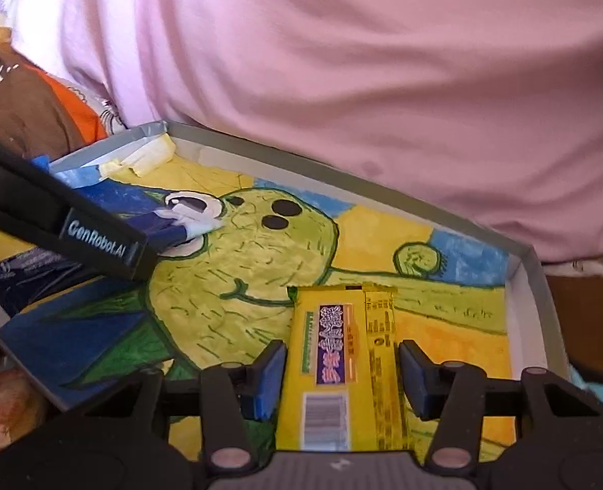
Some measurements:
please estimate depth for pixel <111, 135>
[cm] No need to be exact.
29 centimetres
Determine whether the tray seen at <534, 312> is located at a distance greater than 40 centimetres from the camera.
no
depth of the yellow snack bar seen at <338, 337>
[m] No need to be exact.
0.14 metres
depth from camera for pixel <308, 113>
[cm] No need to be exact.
29 centimetres
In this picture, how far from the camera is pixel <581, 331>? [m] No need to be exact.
0.18 metres
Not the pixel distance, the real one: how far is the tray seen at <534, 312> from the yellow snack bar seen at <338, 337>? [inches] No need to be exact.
6 inches
